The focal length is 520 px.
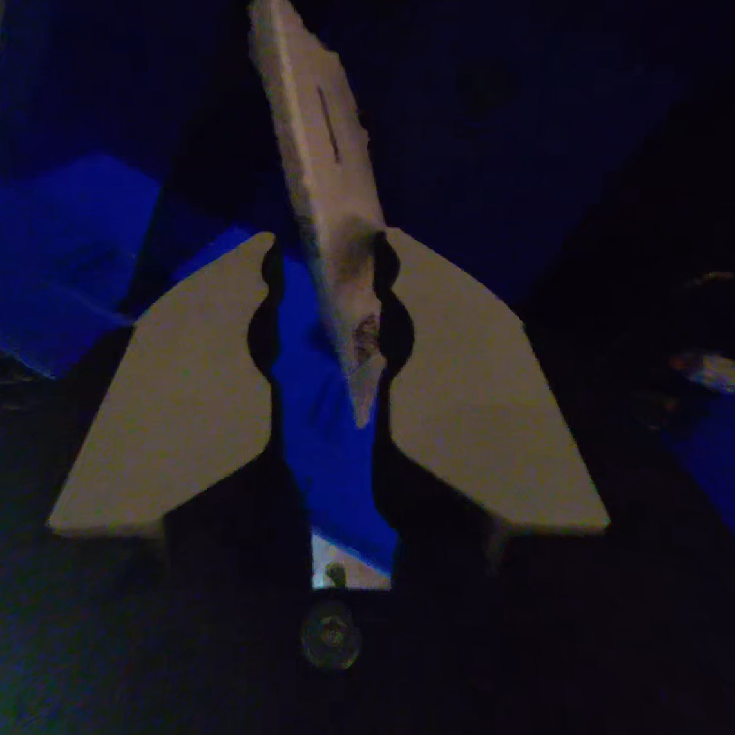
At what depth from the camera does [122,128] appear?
0.628 ft

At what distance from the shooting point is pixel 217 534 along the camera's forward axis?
71mm

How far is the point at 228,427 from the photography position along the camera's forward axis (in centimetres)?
7.6

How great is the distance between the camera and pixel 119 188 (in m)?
0.19

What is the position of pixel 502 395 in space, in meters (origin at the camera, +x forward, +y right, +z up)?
(0.083, 0.020, -0.003)

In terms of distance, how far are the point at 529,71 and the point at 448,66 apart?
0.088 ft

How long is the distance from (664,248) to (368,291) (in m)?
0.08

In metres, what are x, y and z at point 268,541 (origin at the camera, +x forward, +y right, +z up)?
(0.269, -0.050, -0.081)

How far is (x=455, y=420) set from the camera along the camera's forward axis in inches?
3.11

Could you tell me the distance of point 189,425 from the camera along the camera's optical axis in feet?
0.25

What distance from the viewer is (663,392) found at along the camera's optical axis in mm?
213

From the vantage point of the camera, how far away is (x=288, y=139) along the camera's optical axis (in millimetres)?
115

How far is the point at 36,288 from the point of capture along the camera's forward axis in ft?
0.47

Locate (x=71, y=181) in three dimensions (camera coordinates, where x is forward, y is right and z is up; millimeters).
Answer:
(175, -109, 69)
